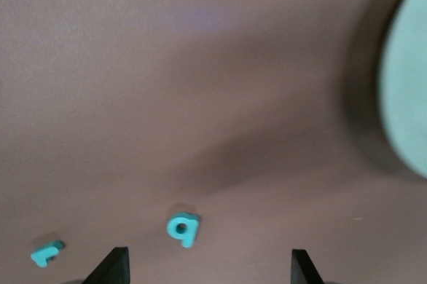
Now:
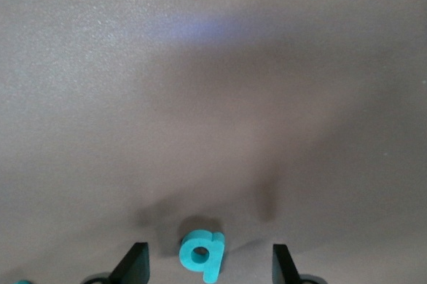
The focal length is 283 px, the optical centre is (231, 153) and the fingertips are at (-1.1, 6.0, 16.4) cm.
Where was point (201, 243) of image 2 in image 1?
[183, 221]
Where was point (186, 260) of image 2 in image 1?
[171, 231]
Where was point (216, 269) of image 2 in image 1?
[192, 238]
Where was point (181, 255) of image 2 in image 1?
[167, 227]
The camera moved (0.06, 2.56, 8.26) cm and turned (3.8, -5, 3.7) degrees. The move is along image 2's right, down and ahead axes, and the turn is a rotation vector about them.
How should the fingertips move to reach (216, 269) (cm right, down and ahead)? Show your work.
Match in image 1: (192, 238)
Lens distortion: small
With the camera's turn undone = (192, 238) rotated by (-3.8, 5, -3.7) degrees = (223, 260)
Parallax in y = 260 - 269 = -9 px, too small to triangulate
Depth by eye ≈ 16.2 cm
Right of the camera = (x - centre x) · depth / focal length = (216 - 231) · 16.2 / 283 = -0.9 cm
Down from the camera = (y - centre y) · depth / focal length = (269 - 153) · 16.2 / 283 = 6.6 cm
Offset = (right, down, depth) - fingertips = (-0.9, 6.6, 16.2) - (-1.1, 6.0, 16.4) = (0.2, 0.6, -0.2) cm
Is that point where the fingertips would close? yes
